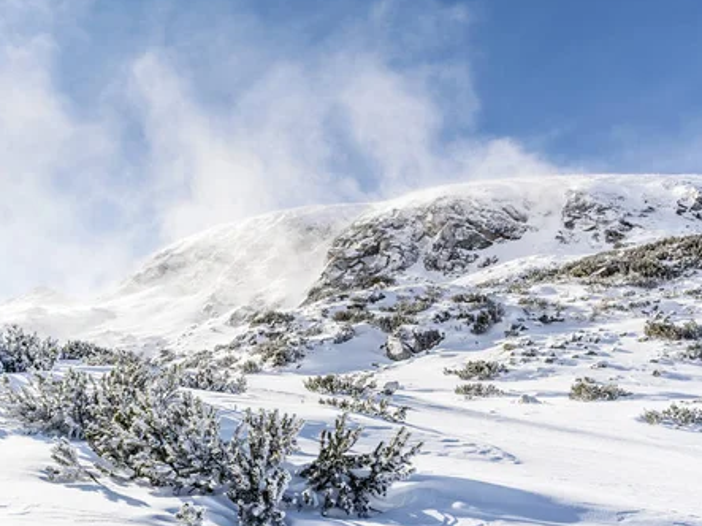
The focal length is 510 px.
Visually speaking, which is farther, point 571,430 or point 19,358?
point 19,358

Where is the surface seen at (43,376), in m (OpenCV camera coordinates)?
(-3.55, 1.31, 5.58)

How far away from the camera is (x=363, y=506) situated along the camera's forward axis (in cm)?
352

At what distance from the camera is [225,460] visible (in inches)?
139

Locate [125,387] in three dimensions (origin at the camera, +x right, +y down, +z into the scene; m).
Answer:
(-2.33, 1.29, 5.09)

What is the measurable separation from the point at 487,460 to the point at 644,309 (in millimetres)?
12825

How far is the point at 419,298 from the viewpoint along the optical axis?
2034 cm

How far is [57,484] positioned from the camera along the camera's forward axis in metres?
3.56

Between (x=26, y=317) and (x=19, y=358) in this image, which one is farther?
(x=26, y=317)

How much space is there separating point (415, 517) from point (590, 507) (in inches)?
48.3

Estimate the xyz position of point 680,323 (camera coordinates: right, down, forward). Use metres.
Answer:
(8.39, 1.56, 13.69)

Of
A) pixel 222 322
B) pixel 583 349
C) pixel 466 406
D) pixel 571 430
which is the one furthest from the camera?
pixel 222 322

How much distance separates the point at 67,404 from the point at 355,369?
405 inches

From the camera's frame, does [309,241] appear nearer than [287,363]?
No

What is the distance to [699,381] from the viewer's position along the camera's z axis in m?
10.4

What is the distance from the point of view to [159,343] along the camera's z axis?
96.0ft

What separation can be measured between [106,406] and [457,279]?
29.1 metres

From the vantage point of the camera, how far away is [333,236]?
5008cm

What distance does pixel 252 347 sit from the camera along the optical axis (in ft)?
59.5

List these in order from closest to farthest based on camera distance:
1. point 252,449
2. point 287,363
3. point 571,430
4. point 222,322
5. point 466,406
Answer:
point 252,449
point 571,430
point 466,406
point 287,363
point 222,322

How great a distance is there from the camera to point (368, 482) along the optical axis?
3672 mm

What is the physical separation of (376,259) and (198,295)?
17314 millimetres

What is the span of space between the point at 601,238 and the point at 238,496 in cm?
3598
